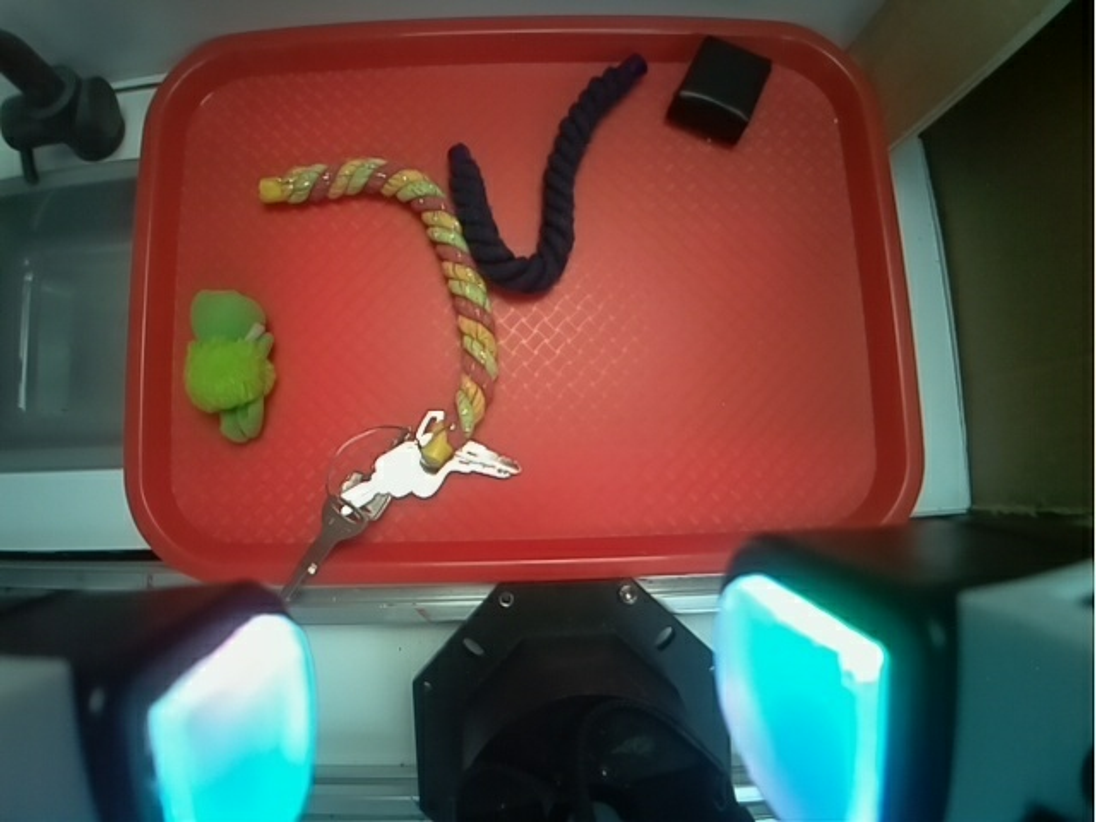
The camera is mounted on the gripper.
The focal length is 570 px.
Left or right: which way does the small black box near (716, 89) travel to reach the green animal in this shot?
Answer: Left
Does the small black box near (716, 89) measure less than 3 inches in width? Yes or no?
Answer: Yes
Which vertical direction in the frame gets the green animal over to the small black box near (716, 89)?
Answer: Up
